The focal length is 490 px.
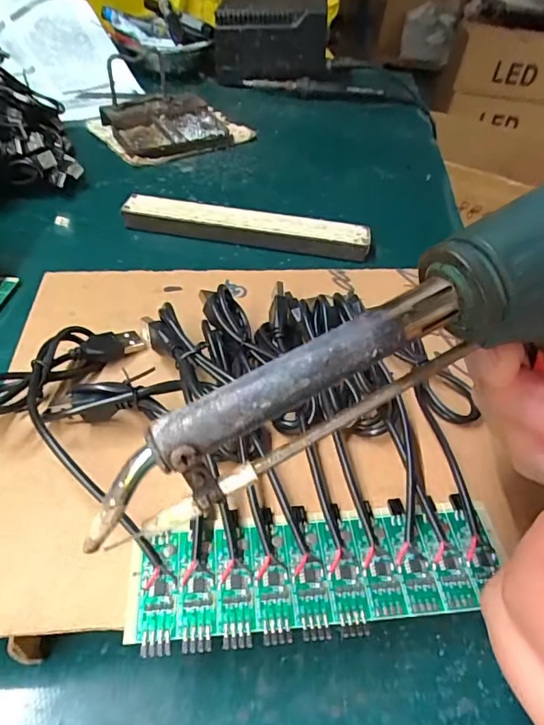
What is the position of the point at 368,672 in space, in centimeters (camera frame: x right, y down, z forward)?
(3.8, 12.1, 19.1)

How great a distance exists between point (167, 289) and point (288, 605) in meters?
0.193

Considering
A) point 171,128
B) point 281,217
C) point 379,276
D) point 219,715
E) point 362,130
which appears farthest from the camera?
point 362,130

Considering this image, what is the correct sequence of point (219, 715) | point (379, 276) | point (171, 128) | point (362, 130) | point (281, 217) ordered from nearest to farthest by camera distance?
point (219, 715), point (379, 276), point (281, 217), point (171, 128), point (362, 130)

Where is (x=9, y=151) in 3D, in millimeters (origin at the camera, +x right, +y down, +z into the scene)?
(-218, -176, 410)

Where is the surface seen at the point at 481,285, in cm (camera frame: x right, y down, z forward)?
(5.1, -1.9, 11.9)

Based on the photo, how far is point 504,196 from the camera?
126.7cm

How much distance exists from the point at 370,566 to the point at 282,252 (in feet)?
0.888

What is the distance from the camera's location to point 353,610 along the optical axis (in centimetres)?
17.3

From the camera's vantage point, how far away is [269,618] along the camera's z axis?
0.556 ft

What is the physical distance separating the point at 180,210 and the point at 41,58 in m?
0.410

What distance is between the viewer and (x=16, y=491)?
20.0 centimetres

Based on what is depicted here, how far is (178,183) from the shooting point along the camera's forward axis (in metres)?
0.467

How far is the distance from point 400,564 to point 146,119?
51.0 centimetres

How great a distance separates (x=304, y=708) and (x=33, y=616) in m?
0.103

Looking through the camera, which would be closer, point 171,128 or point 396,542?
point 396,542

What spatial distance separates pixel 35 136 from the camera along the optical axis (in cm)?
41.2

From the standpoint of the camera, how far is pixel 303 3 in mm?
580

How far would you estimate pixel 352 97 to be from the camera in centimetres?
65.1

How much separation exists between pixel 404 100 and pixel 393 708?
694 mm

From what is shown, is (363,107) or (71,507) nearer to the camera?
(71,507)

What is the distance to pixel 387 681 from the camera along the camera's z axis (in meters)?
0.190

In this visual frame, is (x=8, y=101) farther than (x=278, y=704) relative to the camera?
Yes
